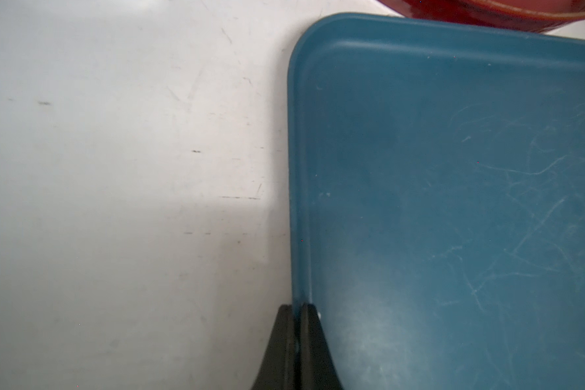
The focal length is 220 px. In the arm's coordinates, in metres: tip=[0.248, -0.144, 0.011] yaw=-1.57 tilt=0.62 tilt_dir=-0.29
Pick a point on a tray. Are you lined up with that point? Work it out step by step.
Tray: pixel (455, 128)
Going straight down, the gripper lands at: (301, 313)
Offset right in the image ≈ 0.083 m
Offset up in the image ≈ 0.082 m
Image right, in the arm's axes = (cos(yaw), sin(yaw)) = (cos(-1.57), sin(-1.57)) = (0.001, -1.000)
Image up, in the arm's axes = (-sin(yaw), cos(yaw)) = (1.000, 0.001)
Move = offset right × image right + offset up × image up = 0.083 × (0.001, -1.000) + 0.082 × (1.000, 0.001) = (0.082, -0.083) m
New position = tip + move = (0.248, -0.144) + (0.082, -0.083) = (0.330, -0.227) m
Distance to move = √(0.082² + (-0.083)²) = 0.117 m
Lined up (within 0.02 m)? 0.117 ≥ 0.02, so no
